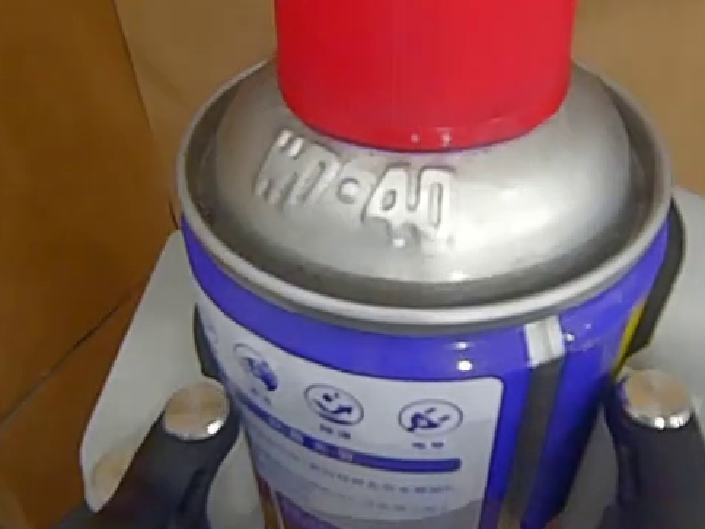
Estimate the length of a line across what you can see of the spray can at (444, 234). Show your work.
Actual size ≈ 5.7 cm
Edges: (194, 277), (669, 197)
Size in pixels = √((669 - 194)² + (277 - 197)²) = 482 px
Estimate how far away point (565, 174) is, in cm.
8.0
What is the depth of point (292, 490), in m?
0.097
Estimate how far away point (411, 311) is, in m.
0.072
